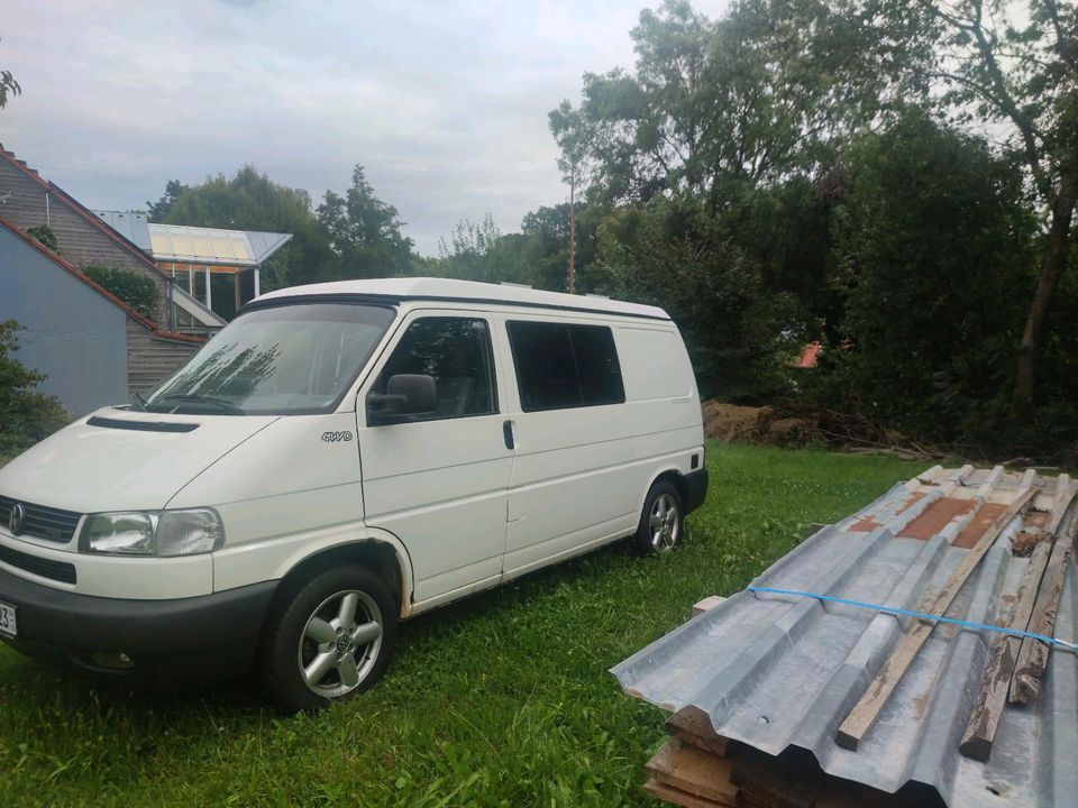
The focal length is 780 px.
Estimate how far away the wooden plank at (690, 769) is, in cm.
247.7
